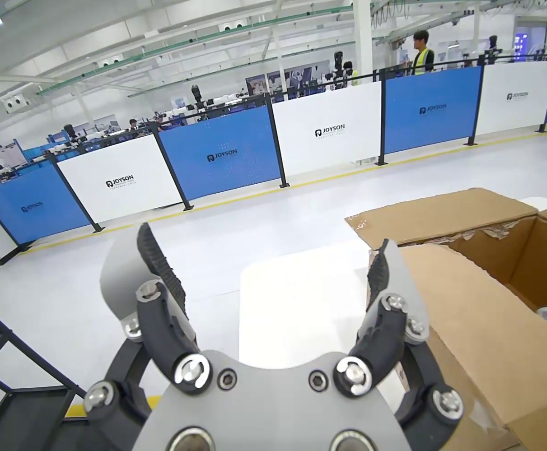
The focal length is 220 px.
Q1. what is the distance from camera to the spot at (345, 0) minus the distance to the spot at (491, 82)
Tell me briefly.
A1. Around 316 cm, I think.

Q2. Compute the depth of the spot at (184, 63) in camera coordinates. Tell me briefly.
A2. Its depth is about 599 cm.

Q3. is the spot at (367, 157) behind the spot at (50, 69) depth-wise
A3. no

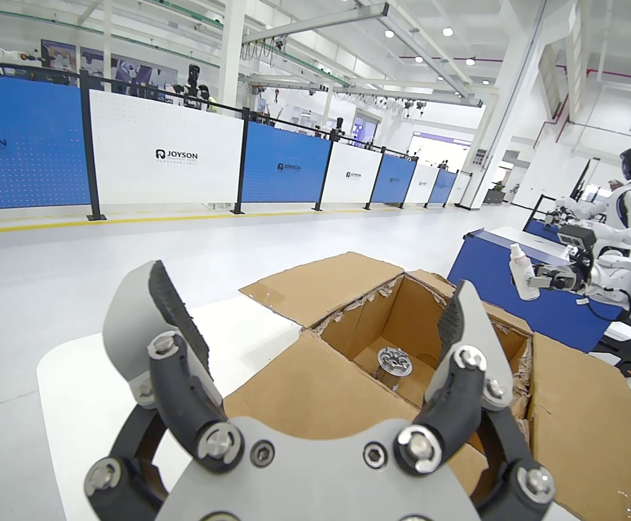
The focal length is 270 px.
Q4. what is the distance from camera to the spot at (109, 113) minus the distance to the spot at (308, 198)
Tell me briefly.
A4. Around -199 cm, I think.

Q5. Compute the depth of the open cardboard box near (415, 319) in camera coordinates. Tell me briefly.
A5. Its depth is about 50 cm.

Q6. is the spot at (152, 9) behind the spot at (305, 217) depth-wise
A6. yes

